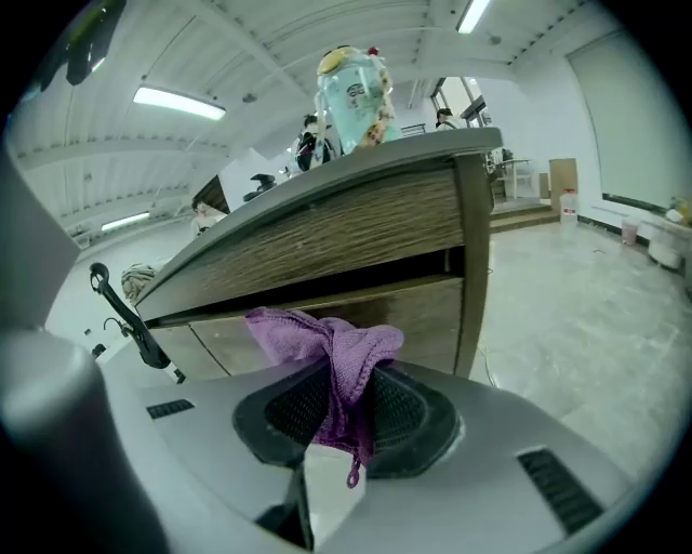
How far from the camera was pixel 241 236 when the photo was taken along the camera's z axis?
112 millimetres

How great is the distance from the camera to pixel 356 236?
0.323ft

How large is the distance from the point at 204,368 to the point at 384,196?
0.46 m

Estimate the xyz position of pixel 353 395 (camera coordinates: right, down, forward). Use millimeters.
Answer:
(4, 79, 94)

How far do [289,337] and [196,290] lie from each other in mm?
140

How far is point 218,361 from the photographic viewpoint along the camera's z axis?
231 mm

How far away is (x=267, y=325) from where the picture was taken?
122 mm

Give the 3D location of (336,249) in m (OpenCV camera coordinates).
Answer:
(-0.007, -0.017, 0.104)

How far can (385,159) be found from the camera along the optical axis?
0.07 meters

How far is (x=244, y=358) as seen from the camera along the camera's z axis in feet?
0.65

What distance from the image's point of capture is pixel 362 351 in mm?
98

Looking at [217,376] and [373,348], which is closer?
[373,348]

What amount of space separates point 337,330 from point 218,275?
0.12 meters

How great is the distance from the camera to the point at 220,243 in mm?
117

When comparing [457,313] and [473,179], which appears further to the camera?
[457,313]

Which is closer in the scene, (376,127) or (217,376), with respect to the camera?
(376,127)

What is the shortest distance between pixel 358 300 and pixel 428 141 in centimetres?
10.8

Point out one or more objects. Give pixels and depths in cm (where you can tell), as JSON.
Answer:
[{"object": "pale green bottle", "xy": [355, 91]}, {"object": "door", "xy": [417, 313], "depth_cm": 11.6}, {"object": "cloth", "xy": [336, 351], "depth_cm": 10.0}]
